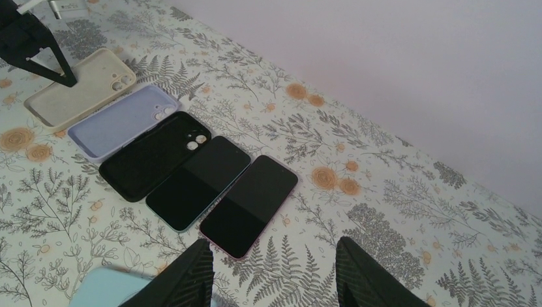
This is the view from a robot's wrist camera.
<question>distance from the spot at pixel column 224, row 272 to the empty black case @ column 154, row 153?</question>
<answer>19.4 cm.</answer>
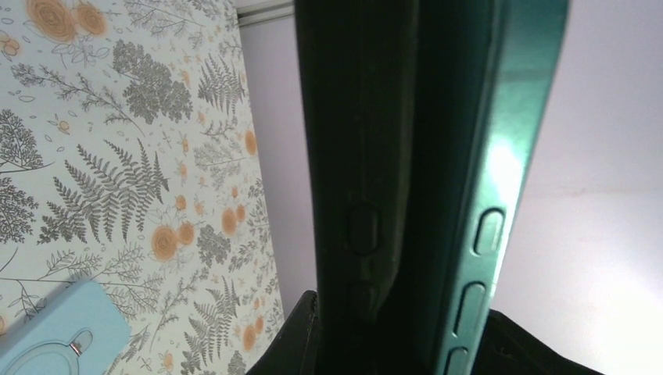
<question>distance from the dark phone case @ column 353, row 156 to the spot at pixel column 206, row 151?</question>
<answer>48.3 cm.</answer>
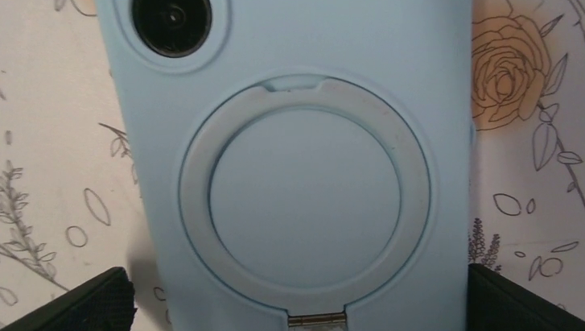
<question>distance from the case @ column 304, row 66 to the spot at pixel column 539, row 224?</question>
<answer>7.5 cm.</answer>
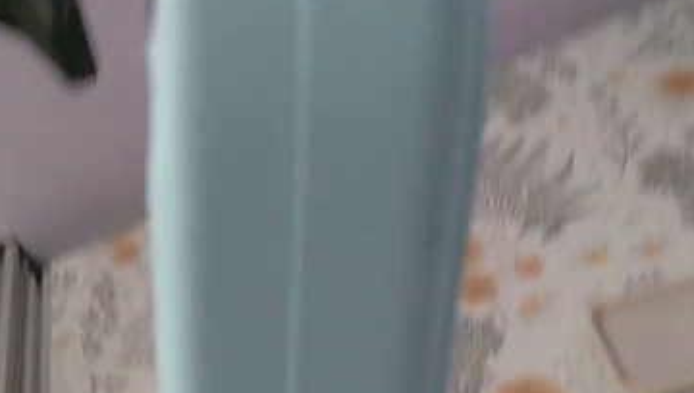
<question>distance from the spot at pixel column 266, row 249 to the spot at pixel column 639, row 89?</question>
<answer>69.6 cm.</answer>
